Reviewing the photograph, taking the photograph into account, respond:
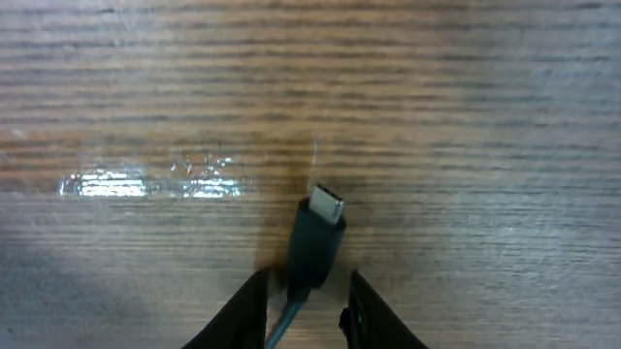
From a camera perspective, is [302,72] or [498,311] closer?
[302,72]

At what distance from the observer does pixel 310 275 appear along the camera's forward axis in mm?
85

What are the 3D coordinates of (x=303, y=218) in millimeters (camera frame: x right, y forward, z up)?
(-1, 79, -11)

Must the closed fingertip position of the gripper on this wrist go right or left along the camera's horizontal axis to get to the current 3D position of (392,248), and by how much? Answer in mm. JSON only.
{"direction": "right", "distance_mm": 24}

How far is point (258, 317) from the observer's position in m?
0.07

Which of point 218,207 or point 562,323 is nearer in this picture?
point 218,207

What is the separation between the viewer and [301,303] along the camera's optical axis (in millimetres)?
92

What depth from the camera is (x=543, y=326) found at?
0.10 m

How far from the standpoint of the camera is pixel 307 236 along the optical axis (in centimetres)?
8.0

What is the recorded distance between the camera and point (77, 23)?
0.06 m

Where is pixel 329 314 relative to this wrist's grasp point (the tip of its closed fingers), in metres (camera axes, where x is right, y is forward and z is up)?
(0.007, 0.007, -0.011)

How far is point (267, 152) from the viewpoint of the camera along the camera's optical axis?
0.07 m

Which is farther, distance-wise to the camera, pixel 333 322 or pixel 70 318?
pixel 70 318

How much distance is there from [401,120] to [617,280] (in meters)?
0.09

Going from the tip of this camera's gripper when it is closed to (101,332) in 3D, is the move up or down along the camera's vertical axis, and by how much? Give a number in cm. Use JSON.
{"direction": "down", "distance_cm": 2.1}

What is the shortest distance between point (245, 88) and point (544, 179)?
74mm

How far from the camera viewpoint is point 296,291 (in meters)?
0.09

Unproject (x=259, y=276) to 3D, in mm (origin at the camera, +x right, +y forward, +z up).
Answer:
(-12, 82, -27)

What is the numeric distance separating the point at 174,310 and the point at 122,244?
30 millimetres

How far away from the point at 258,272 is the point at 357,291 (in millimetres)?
27

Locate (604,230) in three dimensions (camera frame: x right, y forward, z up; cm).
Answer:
(7.9, 8.3, -1.5)

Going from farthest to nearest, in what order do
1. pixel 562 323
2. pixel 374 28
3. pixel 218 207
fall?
pixel 562 323, pixel 218 207, pixel 374 28

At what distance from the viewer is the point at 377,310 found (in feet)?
0.22

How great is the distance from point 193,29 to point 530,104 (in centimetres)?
7.2

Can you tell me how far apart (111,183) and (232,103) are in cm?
3.9

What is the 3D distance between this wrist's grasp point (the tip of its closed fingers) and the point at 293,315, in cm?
1.0

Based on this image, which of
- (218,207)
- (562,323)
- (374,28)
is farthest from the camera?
(562,323)
